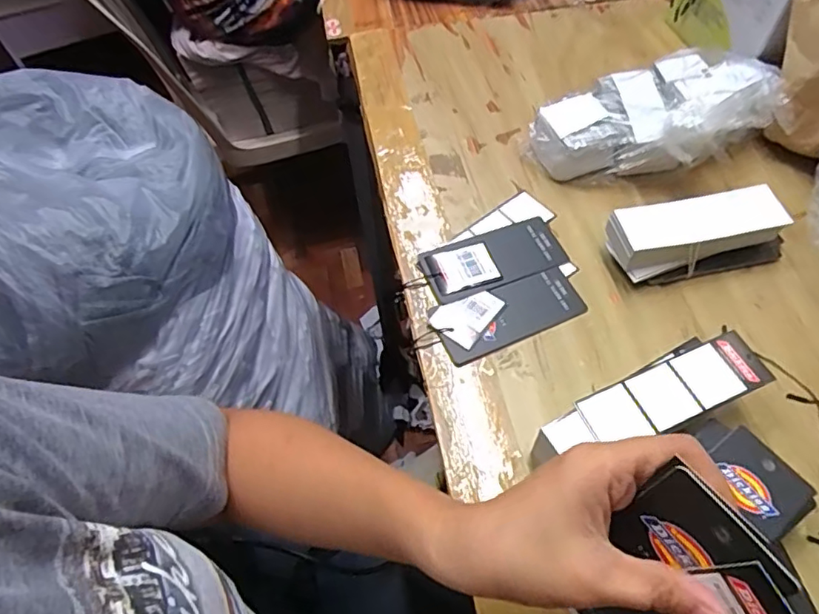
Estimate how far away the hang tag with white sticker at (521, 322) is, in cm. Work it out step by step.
Endpoints: (442, 343), (573, 286)
Actual span ≈ 10.4 cm
Span in the image = √((573 − 442)² + (343 − 286)²) = 143 px
Focal length ≈ 550 px
Distance = focal length × actual span ÷ span in the image = 550 × 10.4 ÷ 143 = 40.0 cm
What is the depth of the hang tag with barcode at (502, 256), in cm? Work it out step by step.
Endpoints: (427, 280), (556, 239)
Actual span ≈ 10.5 cm
Span in the image = √((556 − 427)² + (280 − 239)²) = 135 px
Distance = focal length × actual span ÷ span in the image = 550 × 10.5 ÷ 135 = 42.8 cm
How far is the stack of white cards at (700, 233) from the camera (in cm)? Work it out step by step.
Endpoints: (609, 253), (779, 200)
Actual span ≈ 13.3 cm
Span in the image = √((779 − 609)² + (253 − 200)²) = 178 px
Distance = focal length × actual span ÷ span in the image = 550 × 13.3 ÷ 178 = 41.1 cm
